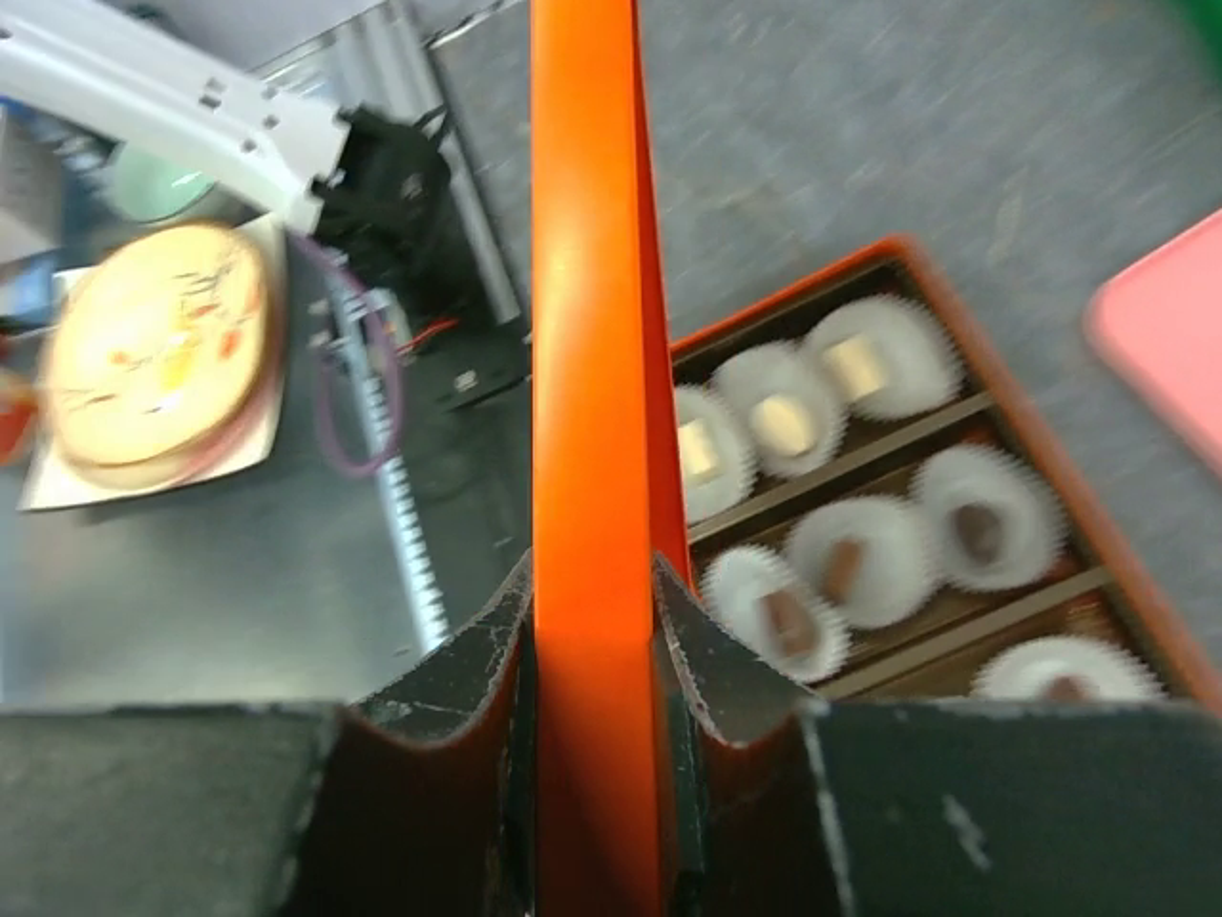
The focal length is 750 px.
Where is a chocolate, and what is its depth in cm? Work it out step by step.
Position in the image: (978, 524)
Endpoints: (976, 503), (976, 562)
Size in pixels = 562 - 503 = 59 px
Real size ≈ 3.2 cm
Depth = focal length × real size / size in pixels = 750 × 3.2 / 59 = 40.7 cm
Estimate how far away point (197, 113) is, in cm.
37.9
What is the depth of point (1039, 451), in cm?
38.1
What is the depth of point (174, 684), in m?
0.519
